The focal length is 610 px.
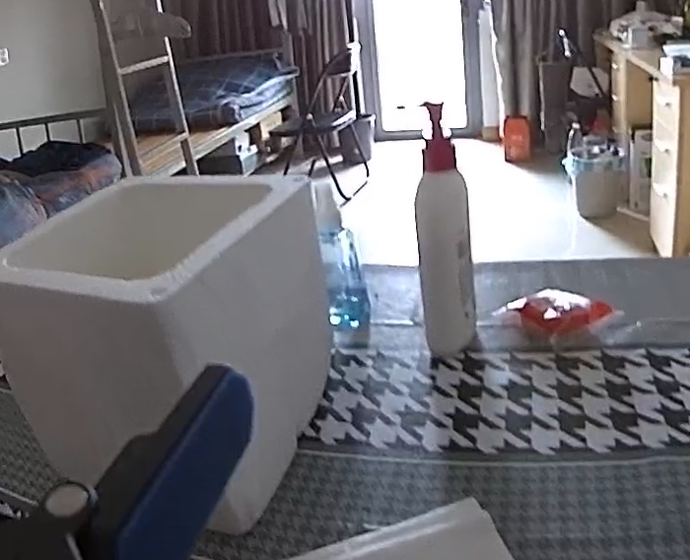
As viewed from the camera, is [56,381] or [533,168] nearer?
[56,381]

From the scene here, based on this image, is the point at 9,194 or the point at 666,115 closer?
the point at 9,194

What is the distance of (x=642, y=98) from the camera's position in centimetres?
234.5

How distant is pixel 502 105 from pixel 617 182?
1.386m

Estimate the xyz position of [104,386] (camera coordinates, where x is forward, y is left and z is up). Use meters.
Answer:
(0.307, 0.132, -0.060)

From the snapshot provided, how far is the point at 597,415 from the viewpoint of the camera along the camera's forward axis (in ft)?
1.247

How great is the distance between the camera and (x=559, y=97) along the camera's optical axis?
3.095m

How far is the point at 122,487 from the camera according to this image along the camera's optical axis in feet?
0.279

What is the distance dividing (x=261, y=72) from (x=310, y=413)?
3.436 m

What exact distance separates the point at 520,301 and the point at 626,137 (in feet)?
7.710

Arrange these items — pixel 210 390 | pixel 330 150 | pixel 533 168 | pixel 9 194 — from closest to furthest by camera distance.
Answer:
pixel 210 390, pixel 9 194, pixel 533 168, pixel 330 150

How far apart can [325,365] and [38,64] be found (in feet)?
10.068

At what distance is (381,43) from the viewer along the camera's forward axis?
385.0cm

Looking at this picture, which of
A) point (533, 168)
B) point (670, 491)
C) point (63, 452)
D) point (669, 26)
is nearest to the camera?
point (670, 491)

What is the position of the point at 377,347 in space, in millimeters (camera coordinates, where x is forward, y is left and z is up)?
(505, -26, -56)

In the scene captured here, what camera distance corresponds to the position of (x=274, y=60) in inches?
147.35

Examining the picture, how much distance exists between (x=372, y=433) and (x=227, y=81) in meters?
3.339

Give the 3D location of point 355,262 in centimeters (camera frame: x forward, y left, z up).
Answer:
(53.5, -0.9, 1.5)

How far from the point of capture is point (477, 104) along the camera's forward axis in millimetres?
3848

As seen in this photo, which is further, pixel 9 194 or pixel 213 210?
pixel 9 194

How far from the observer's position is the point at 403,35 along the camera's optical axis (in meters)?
3.791

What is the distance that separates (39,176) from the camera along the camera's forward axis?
1.839 meters

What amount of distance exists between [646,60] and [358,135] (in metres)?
1.838
